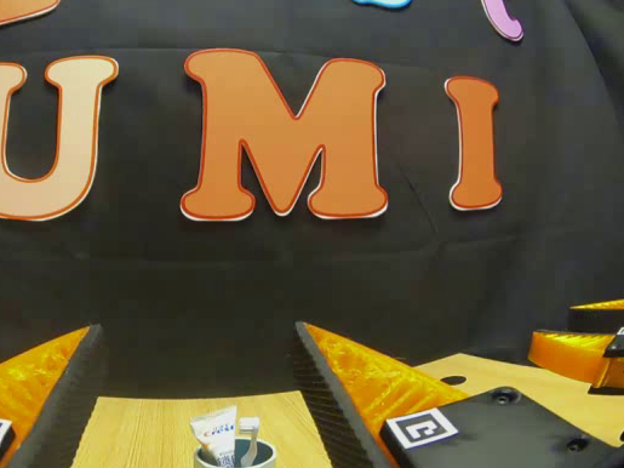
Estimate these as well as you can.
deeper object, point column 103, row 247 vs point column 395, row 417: Point column 103, row 247.
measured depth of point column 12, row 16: 448 millimeters.
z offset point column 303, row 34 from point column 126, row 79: 100 millimeters.
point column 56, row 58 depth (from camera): 487 millimeters.
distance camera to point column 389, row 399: 102 millimeters.
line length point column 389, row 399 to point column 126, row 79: 640 millimeters.
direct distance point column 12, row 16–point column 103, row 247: 556 millimeters.
